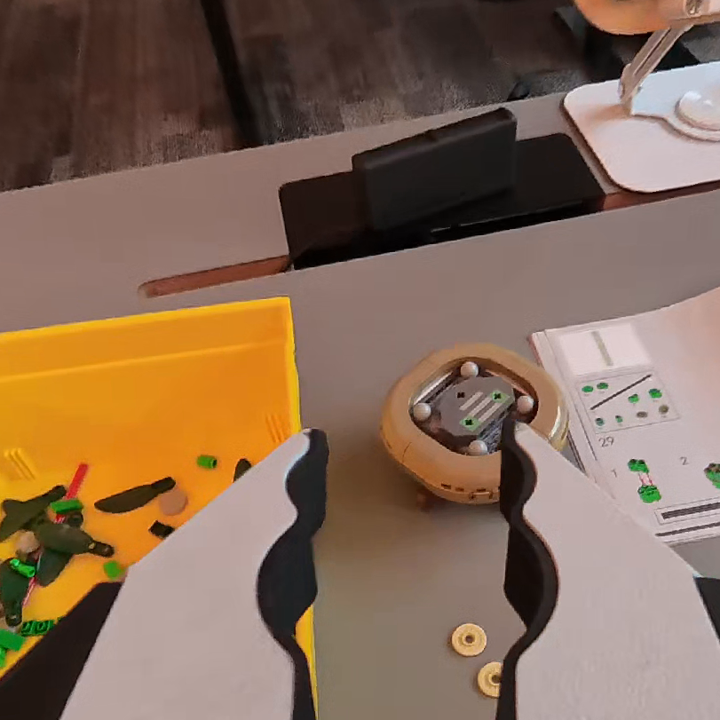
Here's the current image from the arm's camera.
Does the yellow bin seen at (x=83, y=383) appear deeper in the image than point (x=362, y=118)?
No.
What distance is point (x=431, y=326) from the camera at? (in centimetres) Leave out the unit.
51.2
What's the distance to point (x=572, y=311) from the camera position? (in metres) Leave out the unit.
0.506
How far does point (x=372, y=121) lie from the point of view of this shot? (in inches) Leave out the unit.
84.1
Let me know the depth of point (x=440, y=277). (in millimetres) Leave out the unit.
547
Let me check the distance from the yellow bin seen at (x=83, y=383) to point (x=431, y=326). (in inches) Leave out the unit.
9.0
